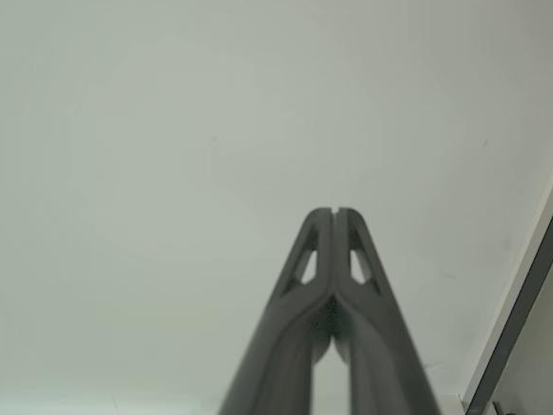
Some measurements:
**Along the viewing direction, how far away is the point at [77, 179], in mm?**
Approximately 754 millimetres

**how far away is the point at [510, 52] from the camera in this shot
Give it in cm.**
Approximately 59.1 centimetres

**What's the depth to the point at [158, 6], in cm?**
Approximately 59.4 centimetres

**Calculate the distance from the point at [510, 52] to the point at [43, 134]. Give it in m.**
Approximately 0.672 metres

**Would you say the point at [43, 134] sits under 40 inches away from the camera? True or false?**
True

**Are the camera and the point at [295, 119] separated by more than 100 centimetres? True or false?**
False

